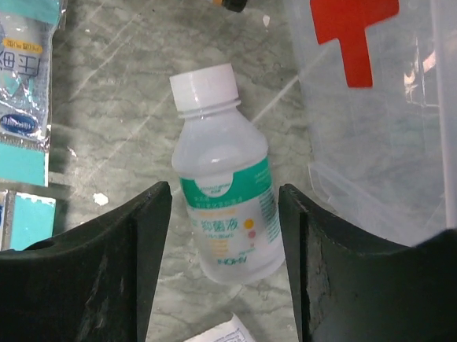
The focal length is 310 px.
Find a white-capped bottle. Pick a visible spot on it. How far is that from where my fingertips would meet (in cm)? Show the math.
Where the fingertips would meet: pixel (229, 186), depth ≈ 14.9 cm
White-capped bottle: pixel (219, 138), depth ≈ 13.2 cm
Ahead = object depth - fingertip depth = 13.2 - 14.9 = -1.7 cm
Right of the fingertips ≈ -0.4 cm
Down from the fingertips ≈ -2.2 cm
Distance = sqrt(ahead^2 + right^2 + down^2) = sqrt((-1.7)^2 + (-0.4)^2 + (-2.2)^2) = 2.8 cm
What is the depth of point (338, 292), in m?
0.06
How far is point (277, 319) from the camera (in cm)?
20.6
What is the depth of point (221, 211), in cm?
13.3
